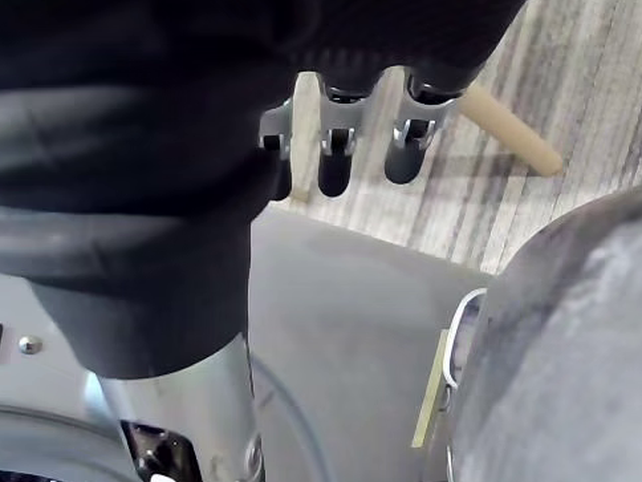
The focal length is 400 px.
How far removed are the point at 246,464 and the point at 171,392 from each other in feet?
0.09

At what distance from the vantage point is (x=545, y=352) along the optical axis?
86 millimetres

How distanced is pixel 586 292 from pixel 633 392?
2.4 cm

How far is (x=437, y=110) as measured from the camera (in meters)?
0.13

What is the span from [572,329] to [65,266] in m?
0.09

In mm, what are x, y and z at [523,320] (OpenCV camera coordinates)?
(45, 18, 94)

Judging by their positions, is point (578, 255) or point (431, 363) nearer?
point (578, 255)

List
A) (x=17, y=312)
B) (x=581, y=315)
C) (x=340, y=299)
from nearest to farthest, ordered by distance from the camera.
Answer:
(x=581, y=315) < (x=17, y=312) < (x=340, y=299)

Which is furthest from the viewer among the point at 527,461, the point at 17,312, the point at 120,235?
the point at 17,312

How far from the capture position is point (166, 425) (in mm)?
63

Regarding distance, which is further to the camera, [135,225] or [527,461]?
[527,461]

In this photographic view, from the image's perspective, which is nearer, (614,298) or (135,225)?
(135,225)

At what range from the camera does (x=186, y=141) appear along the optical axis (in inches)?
1.85

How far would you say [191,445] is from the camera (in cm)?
6.6

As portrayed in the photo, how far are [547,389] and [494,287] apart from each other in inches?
1.46

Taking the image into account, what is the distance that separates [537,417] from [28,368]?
0.633 ft

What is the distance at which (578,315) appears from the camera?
8.3 centimetres

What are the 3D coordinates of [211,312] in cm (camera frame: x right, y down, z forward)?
(-1.7, 1.1, 6.0)

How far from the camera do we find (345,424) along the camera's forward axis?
0.890 feet

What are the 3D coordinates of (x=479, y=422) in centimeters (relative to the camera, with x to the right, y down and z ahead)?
(5.3, 6.1, 13.7)

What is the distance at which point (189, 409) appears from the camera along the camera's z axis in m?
0.06

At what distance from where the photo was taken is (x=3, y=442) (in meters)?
0.15

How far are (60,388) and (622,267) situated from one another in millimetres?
209
